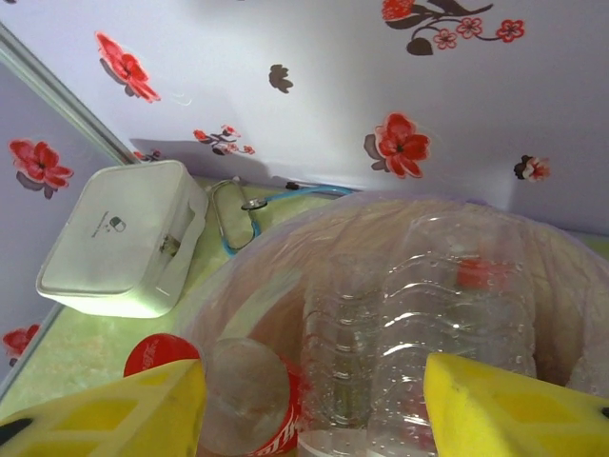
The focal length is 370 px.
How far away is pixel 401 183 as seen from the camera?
1.779 ft

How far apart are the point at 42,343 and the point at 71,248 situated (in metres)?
0.188

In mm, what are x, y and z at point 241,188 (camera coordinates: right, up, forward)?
(-122, 74, 687)

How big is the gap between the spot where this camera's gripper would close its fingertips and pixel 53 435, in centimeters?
5.4

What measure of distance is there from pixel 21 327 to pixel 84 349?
0.194 m

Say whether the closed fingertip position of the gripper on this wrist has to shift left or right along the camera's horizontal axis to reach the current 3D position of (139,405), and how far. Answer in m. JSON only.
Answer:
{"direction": "left", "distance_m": 0.033}

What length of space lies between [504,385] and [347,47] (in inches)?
15.02

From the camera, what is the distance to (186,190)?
615 millimetres

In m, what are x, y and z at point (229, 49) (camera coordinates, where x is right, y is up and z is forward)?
(-0.094, 0.218, 0.447)

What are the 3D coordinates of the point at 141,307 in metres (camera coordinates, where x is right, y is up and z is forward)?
(-0.253, -0.120, 0.562)

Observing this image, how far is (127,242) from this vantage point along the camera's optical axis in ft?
1.877

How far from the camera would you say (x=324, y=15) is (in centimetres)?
36.3

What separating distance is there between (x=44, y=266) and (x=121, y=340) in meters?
0.179

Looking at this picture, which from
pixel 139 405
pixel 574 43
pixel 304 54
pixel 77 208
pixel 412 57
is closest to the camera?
pixel 139 405

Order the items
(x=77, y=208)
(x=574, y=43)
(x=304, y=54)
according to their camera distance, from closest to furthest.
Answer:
1. (x=574, y=43)
2. (x=304, y=54)
3. (x=77, y=208)

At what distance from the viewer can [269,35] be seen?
408 mm

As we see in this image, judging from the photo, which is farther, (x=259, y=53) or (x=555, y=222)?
(x=555, y=222)

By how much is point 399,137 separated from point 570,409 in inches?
17.13

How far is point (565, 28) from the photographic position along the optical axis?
29.4cm

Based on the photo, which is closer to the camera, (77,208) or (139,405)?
(139,405)

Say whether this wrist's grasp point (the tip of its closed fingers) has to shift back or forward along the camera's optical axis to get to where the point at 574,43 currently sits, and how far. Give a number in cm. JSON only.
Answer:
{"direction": "forward", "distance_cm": 20.8}

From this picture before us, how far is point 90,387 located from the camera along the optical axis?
56.8 cm

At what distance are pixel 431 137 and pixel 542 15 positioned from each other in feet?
0.555

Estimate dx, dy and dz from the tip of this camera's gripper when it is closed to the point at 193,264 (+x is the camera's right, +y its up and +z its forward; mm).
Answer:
(-194, -23, 536)

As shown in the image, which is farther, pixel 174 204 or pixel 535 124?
pixel 174 204

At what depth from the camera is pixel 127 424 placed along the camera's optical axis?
0.063 m

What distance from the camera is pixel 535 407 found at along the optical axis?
6.8 cm
